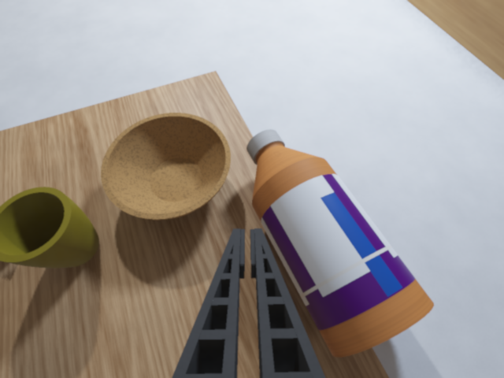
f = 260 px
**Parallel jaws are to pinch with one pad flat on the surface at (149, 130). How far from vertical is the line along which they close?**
61 deg

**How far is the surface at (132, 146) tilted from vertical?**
34 deg

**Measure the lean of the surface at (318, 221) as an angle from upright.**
73 deg

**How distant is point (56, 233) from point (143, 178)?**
8 centimeters

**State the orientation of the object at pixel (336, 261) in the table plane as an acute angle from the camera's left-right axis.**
64 deg

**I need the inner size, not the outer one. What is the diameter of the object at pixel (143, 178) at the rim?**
10 centimeters

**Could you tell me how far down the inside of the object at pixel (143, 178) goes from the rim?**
3 centimeters

